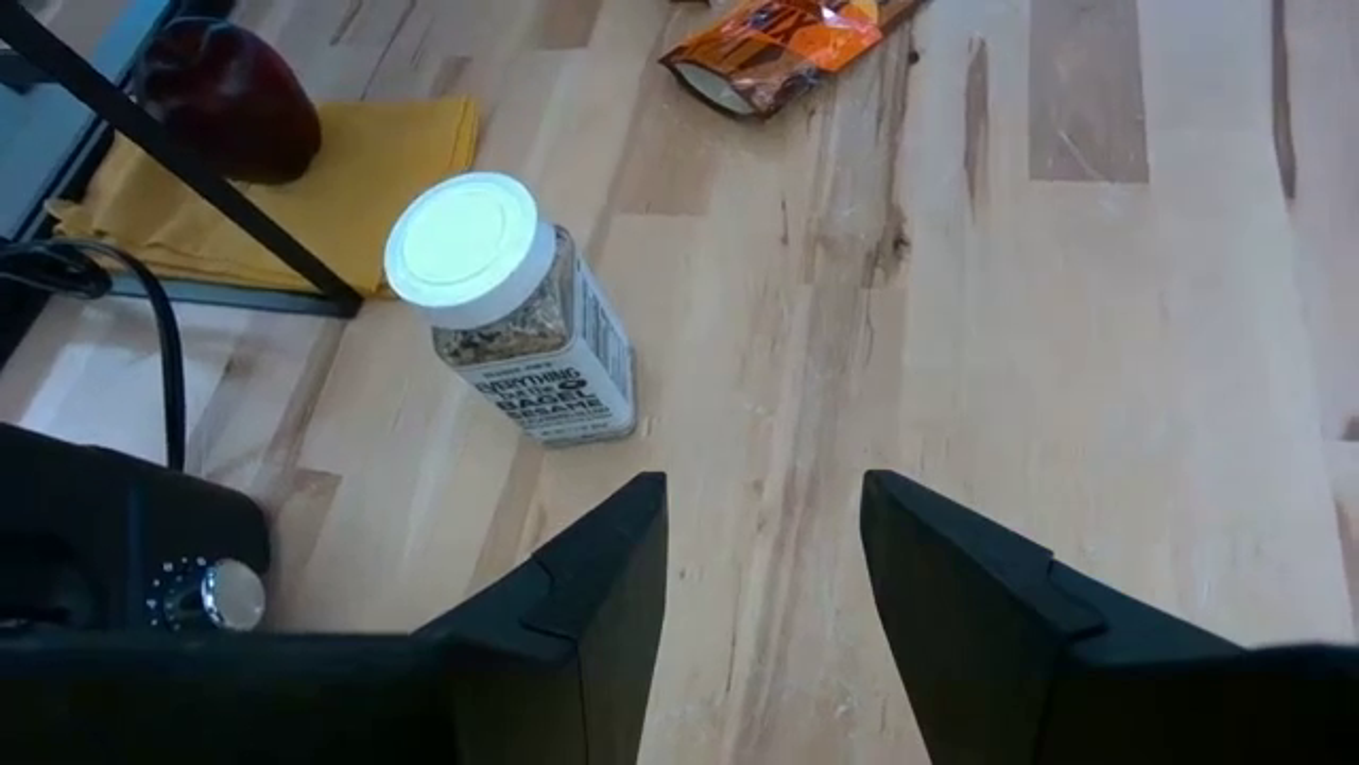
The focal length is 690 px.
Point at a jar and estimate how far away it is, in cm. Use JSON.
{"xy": [489, 268], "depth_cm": 17.9}
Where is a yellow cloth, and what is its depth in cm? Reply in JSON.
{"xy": [393, 145], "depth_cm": 35.8}
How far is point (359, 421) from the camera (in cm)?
29.9
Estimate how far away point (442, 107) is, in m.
0.358
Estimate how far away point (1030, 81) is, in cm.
30.2
